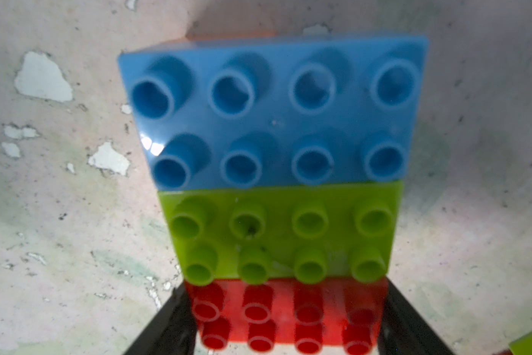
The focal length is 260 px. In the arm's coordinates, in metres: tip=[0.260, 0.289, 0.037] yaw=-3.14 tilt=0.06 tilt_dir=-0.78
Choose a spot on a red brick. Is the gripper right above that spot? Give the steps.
Red brick: at (288, 319)
Where the gripper would land: (280, 287)
Error right in the image ≈ 0.003 m
Error up in the image ≈ 0.003 m
Image right, in the arm's axes = (cos(yaw), sin(yaw)) = (cos(-3.14), sin(-3.14)) = (-1.000, -0.002)
Image up, in the arm's axes = (-sin(yaw), cos(yaw)) = (0.002, -1.000)
Move = error right × image right + error up × image up = 0.003 × (-1.000, -0.002) + 0.003 × (0.002, -1.000) = (-0.003, -0.003) m
New position = tip + move = (0.260, 0.289) + (-0.003, -0.003) = (0.257, 0.286) m
Distance to move = √((-0.003)² + (-0.003)²) = 0.004 m
Lined up (within 0.02 m)? 0.004 < 0.02, so yes
